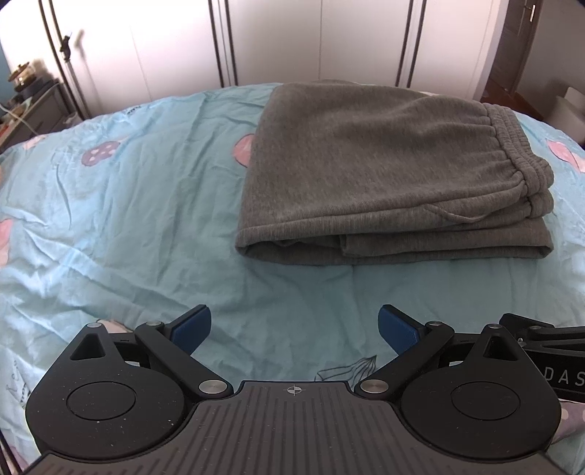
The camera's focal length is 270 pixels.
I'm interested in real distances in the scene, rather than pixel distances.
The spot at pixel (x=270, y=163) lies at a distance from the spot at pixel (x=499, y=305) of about 27 centimeters.
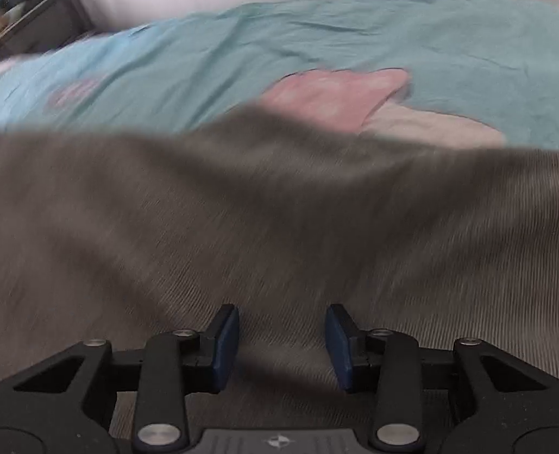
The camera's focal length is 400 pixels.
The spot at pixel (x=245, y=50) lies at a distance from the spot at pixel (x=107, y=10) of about 133 centimeters.
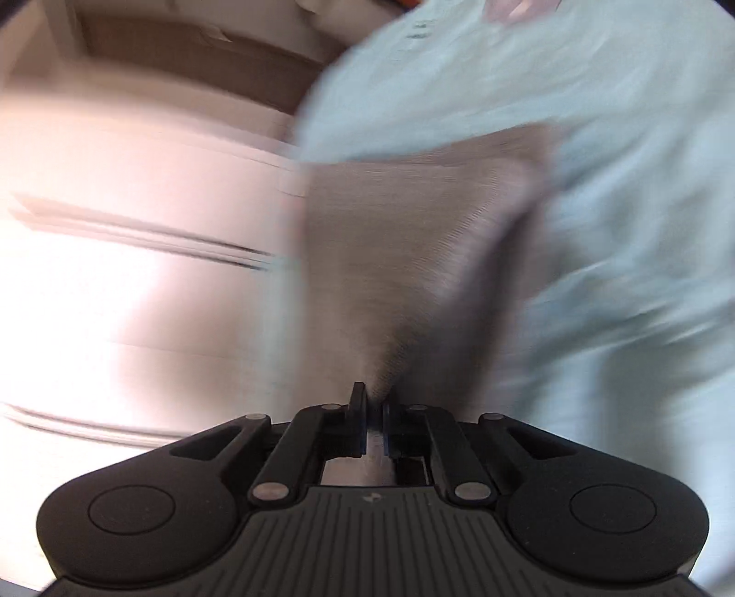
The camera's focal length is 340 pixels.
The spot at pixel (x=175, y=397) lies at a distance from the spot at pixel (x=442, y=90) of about 149 centimeters.
